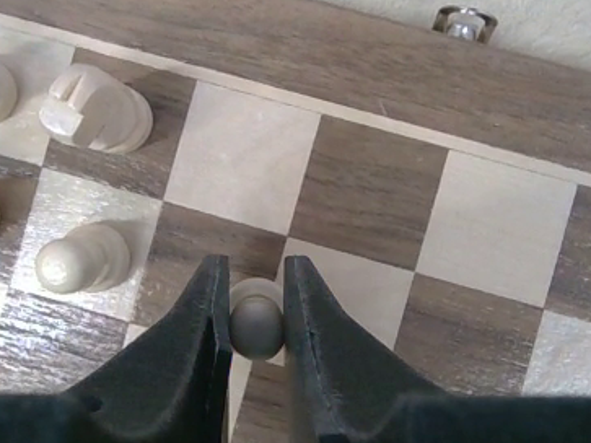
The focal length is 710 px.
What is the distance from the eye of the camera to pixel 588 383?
16.5cm

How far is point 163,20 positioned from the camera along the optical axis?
6.52 inches

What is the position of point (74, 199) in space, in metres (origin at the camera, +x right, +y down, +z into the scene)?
(-0.053, -0.005, 0.167)

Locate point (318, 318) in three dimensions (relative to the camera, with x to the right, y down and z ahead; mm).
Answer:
(3, 14, 107)

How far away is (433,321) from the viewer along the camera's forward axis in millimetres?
166

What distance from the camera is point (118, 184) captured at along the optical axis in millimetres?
166

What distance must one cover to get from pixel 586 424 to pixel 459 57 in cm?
14.1

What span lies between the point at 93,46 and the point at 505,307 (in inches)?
4.51

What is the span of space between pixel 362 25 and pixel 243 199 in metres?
0.049

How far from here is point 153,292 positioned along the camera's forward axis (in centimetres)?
16.7

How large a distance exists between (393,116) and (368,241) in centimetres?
3.0

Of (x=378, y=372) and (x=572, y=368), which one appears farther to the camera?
(x=572, y=368)

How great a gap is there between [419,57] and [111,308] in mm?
93

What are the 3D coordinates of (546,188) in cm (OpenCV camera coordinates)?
(5.7, -0.8, 16.5)

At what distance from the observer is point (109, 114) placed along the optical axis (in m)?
0.138

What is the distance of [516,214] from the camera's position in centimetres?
16.5

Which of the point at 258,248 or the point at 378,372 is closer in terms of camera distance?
the point at 378,372

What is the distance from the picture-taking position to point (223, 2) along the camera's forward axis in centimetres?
16.5

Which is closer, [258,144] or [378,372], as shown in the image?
[378,372]

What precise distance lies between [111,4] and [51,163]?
0.041 metres

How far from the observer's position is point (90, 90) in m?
0.129
